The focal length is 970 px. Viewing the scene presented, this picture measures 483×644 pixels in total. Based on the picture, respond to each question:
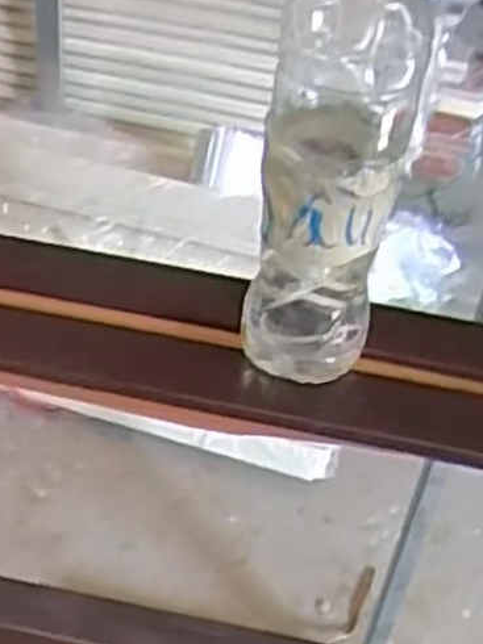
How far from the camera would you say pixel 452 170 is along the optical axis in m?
2.23

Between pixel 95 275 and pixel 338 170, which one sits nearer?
pixel 338 170

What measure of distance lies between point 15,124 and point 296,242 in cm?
146.3

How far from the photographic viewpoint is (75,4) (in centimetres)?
170.3

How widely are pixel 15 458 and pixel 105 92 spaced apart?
704 millimetres

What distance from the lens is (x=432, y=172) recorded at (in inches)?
86.98

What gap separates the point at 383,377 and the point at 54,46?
4.711 ft

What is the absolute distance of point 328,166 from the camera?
15.86 inches

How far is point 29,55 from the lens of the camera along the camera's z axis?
1.81 metres

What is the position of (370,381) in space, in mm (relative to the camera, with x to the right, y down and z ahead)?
(65, 31, 491)

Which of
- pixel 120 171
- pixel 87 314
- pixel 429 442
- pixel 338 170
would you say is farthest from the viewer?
pixel 120 171

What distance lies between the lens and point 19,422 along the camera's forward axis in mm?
1716

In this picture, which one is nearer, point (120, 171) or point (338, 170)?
point (338, 170)

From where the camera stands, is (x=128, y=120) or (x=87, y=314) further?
(x=128, y=120)

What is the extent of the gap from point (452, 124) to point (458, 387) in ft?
5.79

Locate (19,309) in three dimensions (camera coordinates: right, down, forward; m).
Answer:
(-0.122, -0.007, 0.529)

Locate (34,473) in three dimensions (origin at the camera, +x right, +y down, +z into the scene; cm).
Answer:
(-36.3, 26.6, 166.3)

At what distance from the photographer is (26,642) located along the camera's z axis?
0.36 metres

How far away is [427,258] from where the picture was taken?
6.366ft

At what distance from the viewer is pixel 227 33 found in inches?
70.79

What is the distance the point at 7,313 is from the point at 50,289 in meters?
0.03

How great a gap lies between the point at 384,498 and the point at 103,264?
3.643 ft

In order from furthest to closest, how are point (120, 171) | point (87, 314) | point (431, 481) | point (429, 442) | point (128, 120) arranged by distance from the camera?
point (128, 120), point (120, 171), point (431, 481), point (87, 314), point (429, 442)
